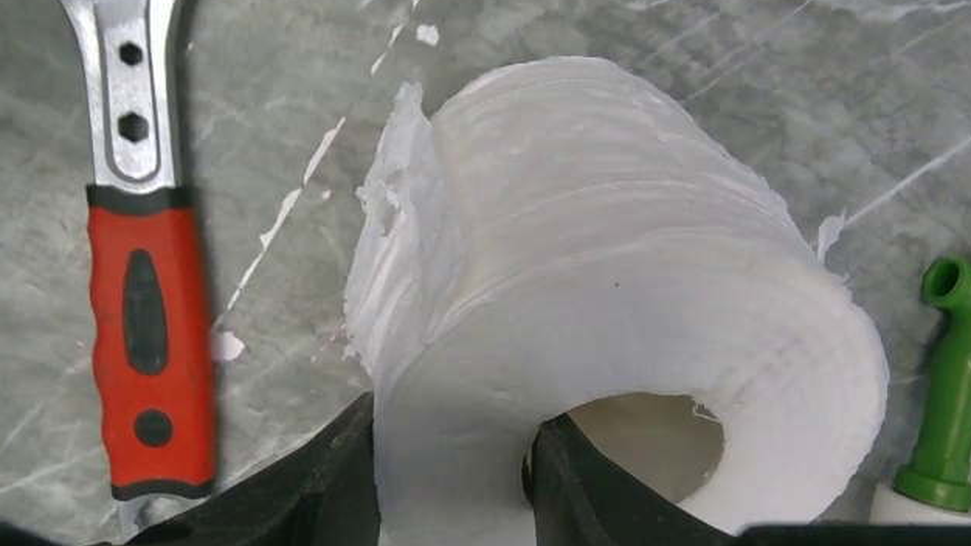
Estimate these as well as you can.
<question>Jaw opening for the orange handle at pixel (154, 371)?</question>
<answer>Around 1.3 inches across.</answer>
<question>between the orange handle at pixel (154, 371) and the white roll at pixel (588, 267) which is further from camera</question>
<answer>It's the orange handle.</answer>
